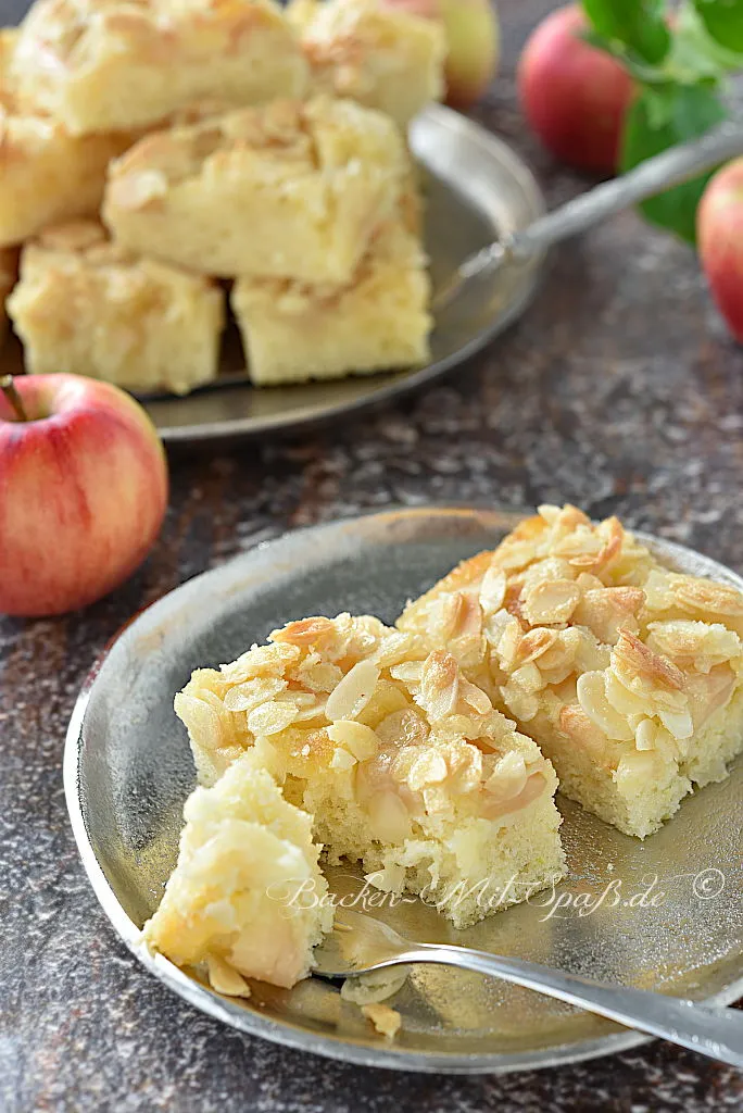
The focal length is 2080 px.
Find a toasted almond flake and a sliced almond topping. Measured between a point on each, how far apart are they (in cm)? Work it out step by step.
Toasted almond flake: at (602, 707), depth ≈ 43.1 cm
Sliced almond topping: at (439, 686), depth ≈ 42.9 cm
Difference in the image plane ≈ 3.4 cm
Depth difference = 43.1 − 42.9 = 0.2 cm
Straight-line distance = √(difference in the image plane² + depth difference²) = √(3.4² + 0.2²) = 3.4 cm
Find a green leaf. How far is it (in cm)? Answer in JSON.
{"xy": [665, 135], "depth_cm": 63.8}
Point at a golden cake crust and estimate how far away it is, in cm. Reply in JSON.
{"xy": [262, 190], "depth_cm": 54.8}
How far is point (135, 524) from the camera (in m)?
0.498
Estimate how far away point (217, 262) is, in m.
0.567
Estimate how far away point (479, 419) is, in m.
0.584
